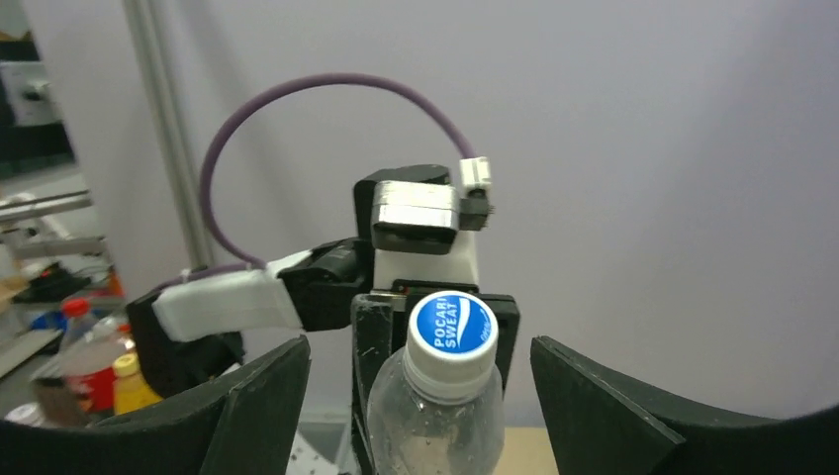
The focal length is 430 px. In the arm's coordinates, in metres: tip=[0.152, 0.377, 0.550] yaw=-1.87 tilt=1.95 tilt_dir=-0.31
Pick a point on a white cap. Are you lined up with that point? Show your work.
White cap: at (452, 324)
Spot straight below the gripper: (420, 347)
Error right in the picture ≈ 0.011 m
Error up in the picture ≈ -0.004 m
Picture right, in the arm's axes = (cos(yaw), sin(yaw)) = (cos(-1.87), sin(-1.87)) = (-0.295, -0.956)
Picture up, in the arm's axes = (-sin(yaw), cos(yaw)) = (0.956, -0.295)
Move = error right × picture right + error up × picture up = 0.011 × (-0.295, -0.956) + (-0.004) × (0.956, -0.295) = (-0.007, -0.009) m
New position = tip + move = (0.152, 0.377) + (-0.007, -0.009) = (0.145, 0.368) m
Distance to move = √((-0.007)² + (-0.009)²) = 0.011 m
Lined up (within 0.02 m)? 0.011 < 0.02, so yes
